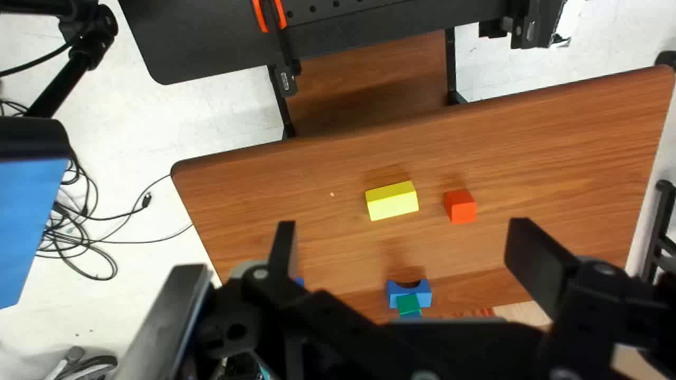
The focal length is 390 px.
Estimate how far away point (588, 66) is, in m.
1.18
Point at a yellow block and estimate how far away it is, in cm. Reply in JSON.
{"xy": [393, 201], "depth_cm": 47.7}
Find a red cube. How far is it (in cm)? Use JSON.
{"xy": [461, 207], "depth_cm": 48.0}
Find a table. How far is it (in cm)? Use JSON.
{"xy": [570, 158], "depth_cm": 48.3}
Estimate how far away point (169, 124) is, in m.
1.25
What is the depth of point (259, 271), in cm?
11.3
